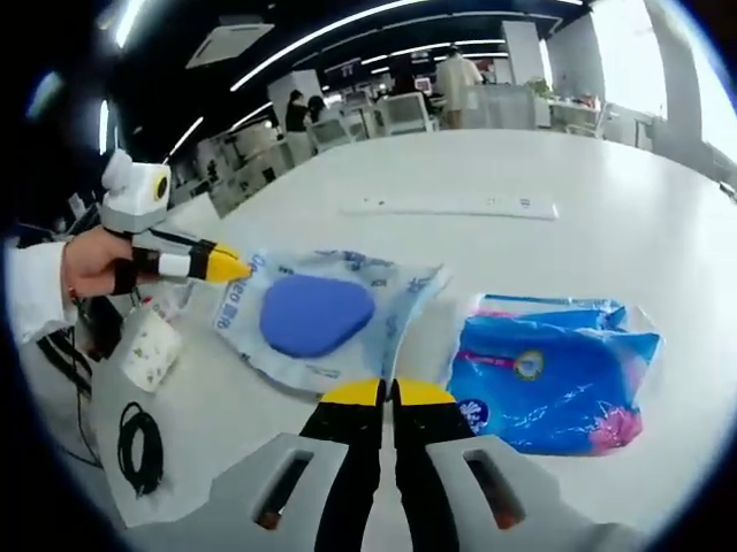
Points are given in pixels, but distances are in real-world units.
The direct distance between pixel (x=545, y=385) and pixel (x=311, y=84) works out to 5.9m.
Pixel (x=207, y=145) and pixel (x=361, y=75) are 3.4m apart.
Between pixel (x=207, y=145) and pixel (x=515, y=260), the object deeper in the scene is pixel (x=207, y=145).
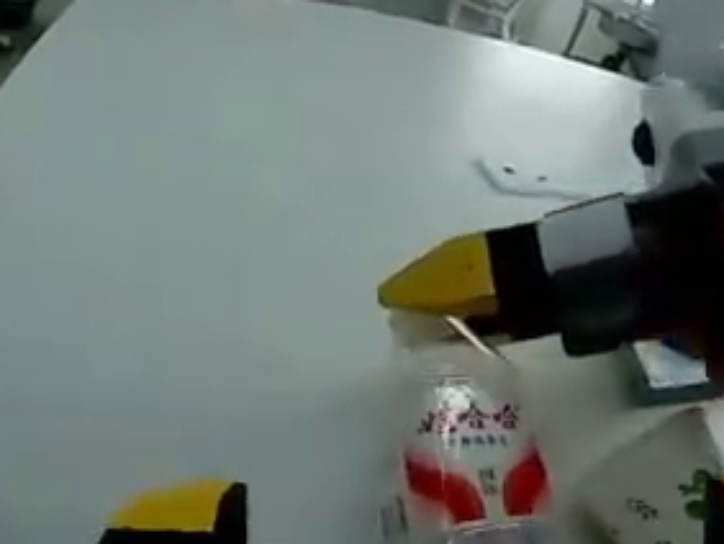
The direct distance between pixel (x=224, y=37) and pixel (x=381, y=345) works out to 0.5m.
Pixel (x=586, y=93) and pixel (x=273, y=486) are 0.9m apart.
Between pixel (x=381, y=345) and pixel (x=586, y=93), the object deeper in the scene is pixel (x=586, y=93).
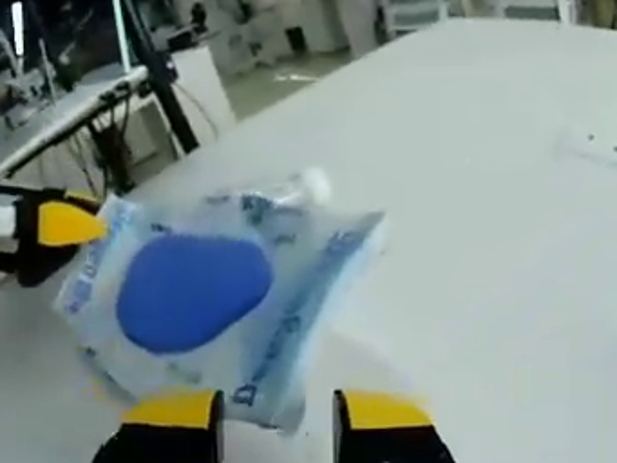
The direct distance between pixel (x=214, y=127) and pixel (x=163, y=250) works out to 1.9m.
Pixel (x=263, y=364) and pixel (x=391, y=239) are 0.2m apart.
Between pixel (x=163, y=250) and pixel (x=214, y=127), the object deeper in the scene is pixel (x=214, y=127).
